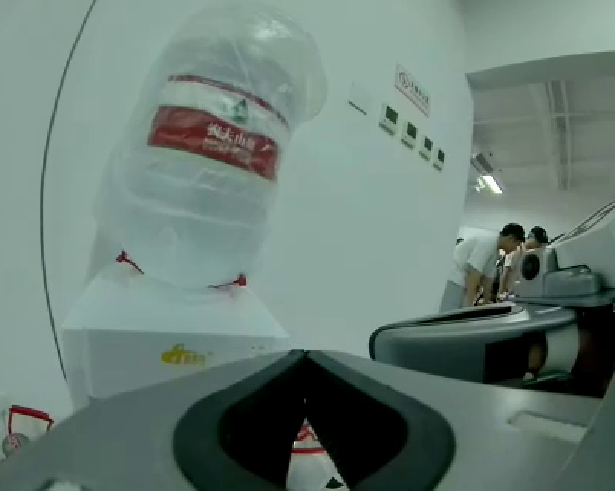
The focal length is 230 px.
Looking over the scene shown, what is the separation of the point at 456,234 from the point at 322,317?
3.196 ft

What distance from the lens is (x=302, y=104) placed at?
0.34 metres

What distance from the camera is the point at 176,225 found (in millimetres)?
258

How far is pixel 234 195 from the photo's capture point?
281 millimetres

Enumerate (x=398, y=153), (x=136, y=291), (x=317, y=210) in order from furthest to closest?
(x=398, y=153) → (x=317, y=210) → (x=136, y=291)

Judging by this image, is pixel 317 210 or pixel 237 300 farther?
pixel 317 210

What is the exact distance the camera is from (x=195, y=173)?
0.25 m

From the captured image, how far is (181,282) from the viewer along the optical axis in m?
0.31

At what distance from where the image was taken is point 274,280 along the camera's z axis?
600 mm

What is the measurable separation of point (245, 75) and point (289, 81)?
0.07m

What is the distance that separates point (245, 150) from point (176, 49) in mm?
180

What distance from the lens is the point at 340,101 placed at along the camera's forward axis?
630 mm

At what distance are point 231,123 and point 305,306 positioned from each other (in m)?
0.54

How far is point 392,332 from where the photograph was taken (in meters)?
0.11

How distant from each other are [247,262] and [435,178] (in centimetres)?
97.4

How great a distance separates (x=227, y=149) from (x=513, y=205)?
20.755 feet

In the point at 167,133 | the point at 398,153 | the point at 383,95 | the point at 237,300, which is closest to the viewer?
the point at 167,133

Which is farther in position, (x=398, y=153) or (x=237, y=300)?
(x=398, y=153)

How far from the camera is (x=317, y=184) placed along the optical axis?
24.84 inches

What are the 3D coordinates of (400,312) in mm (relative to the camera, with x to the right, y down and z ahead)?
(408, 297, 964)

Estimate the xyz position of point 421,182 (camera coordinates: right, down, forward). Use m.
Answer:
(0.486, -0.265, 0.911)

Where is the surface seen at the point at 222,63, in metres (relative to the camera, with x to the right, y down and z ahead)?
(-0.103, -0.224, 0.228)

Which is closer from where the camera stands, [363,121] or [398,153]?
[363,121]
